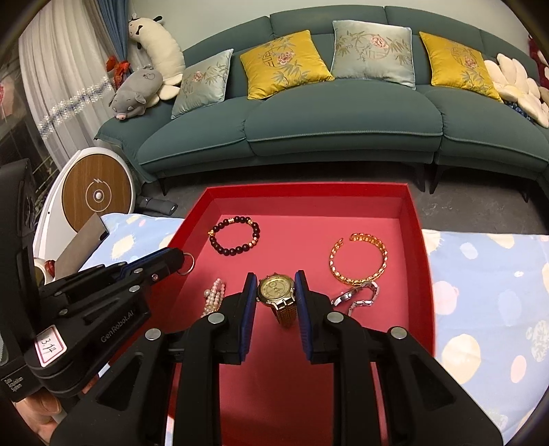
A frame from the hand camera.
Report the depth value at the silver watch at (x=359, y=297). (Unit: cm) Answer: 16.7 centimeters
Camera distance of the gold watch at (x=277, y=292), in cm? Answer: 11.4 centimeters
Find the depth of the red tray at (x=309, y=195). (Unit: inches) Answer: 9.0 inches
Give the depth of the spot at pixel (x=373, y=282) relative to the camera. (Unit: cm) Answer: 16.1 centimeters
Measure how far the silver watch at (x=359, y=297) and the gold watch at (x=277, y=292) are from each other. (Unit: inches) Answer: 3.7 inches
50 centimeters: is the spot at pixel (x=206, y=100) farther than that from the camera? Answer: Yes
